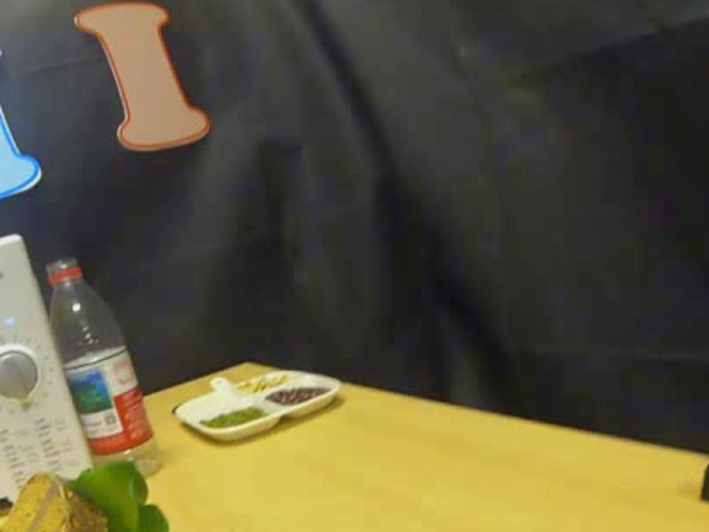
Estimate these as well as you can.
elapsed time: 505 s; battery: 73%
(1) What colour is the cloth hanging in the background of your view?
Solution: The cloth in the background is black.
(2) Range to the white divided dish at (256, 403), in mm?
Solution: about 552 mm
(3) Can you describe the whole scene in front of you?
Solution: I see a light wooden table in front of a dark hanging cloth with large letter-shaped cutouts on it. On the table are a clear plastic bottle with a red cap and a white divided dish holding small portions of what look like beans or grains. At the left edge there is part of a white appliance with a knob, with something leafy and green next to a brownish piece in front of it.
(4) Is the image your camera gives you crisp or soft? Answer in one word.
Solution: Soft
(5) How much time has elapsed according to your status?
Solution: The elapsed time is 505 s.
